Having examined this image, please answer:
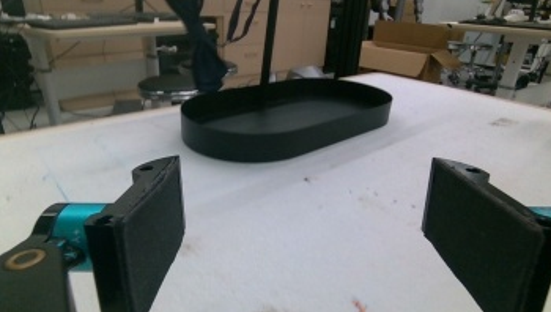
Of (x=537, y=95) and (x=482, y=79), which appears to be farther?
(x=482, y=79)

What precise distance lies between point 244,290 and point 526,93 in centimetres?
235.7

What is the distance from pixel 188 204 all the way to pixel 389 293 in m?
0.15

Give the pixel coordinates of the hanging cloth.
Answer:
(194, 21)

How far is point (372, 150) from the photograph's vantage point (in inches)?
14.38

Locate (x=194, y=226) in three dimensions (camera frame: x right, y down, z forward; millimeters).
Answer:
(-55, 48, 231)

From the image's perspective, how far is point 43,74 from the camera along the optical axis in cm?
153.3

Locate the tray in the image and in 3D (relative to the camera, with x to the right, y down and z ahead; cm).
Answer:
[284,142], at (0.8, -1.2, 32.3)

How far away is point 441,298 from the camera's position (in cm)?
18.4

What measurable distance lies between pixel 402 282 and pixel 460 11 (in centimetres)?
426.0

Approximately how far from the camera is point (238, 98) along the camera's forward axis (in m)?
0.45

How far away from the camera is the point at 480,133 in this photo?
43.7 cm

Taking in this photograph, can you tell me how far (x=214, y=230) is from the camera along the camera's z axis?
22.7 centimetres

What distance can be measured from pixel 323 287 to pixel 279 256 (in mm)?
34

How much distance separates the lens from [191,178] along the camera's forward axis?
0.29 metres

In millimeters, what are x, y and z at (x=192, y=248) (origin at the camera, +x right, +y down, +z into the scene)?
(-51, 57, 211)

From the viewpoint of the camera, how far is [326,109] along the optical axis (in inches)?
19.58

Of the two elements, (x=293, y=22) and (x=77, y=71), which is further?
(x=293, y=22)

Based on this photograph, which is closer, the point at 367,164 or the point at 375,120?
the point at 367,164
